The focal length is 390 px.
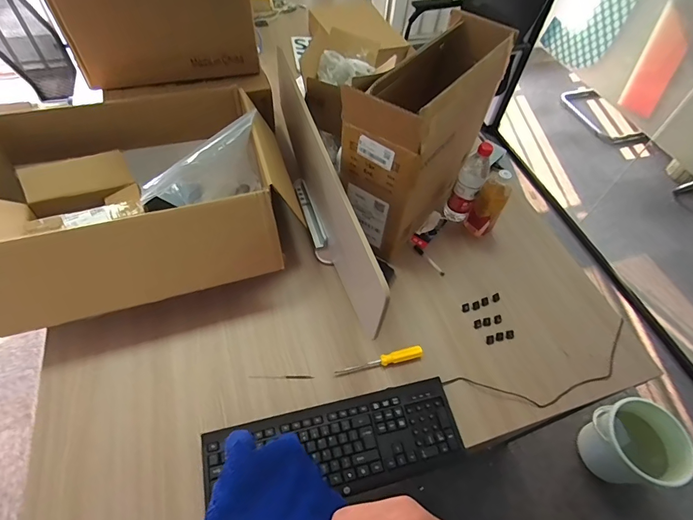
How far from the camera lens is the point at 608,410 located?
1.395 m

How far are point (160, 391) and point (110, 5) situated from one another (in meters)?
0.784

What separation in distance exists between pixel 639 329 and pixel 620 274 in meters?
0.324

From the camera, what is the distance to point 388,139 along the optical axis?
2.239ft

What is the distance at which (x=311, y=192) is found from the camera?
974 millimetres

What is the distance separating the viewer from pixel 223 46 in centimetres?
91.9

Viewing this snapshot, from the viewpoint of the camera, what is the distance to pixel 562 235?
2140 mm

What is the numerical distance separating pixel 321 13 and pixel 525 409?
2075 millimetres

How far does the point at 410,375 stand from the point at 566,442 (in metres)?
1.050

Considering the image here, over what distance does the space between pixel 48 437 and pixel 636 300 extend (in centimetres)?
229.0

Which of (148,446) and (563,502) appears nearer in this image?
(148,446)

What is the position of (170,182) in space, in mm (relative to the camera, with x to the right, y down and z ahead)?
(-318, -140, 699)

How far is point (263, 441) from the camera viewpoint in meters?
0.653

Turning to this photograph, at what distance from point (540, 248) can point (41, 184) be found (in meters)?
1.156

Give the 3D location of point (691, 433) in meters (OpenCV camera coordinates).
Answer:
(1.330, 0.667, 1.488)

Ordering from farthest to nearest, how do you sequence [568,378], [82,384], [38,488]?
[568,378], [82,384], [38,488]

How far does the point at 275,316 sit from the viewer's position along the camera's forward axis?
2.708 ft

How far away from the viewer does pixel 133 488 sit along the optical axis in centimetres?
63.2

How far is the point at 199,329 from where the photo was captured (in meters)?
0.779

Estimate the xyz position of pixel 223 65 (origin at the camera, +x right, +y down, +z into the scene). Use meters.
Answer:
(-0.301, -0.476, 0.945)

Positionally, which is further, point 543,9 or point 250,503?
point 543,9

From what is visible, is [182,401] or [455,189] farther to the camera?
[455,189]

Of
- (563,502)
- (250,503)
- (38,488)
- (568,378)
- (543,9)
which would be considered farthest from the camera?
(543,9)
